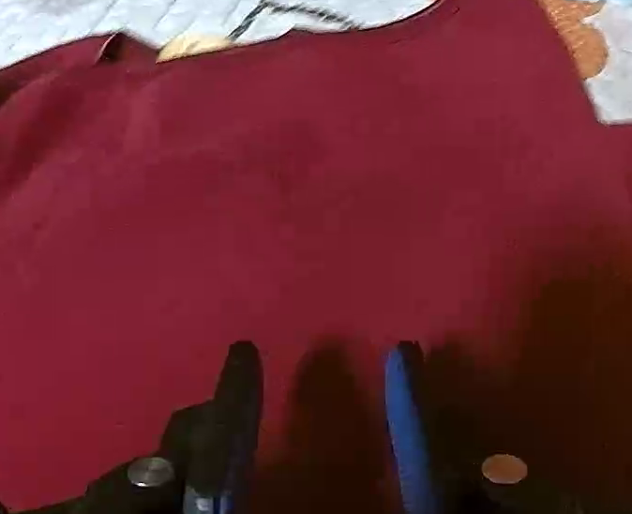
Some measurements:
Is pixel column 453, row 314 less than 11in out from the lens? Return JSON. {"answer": true}
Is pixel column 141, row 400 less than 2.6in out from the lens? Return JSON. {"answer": false}
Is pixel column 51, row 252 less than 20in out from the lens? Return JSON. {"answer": true}
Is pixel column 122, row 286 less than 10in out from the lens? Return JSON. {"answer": true}
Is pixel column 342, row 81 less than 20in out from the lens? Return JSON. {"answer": true}
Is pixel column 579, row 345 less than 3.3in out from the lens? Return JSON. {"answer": false}
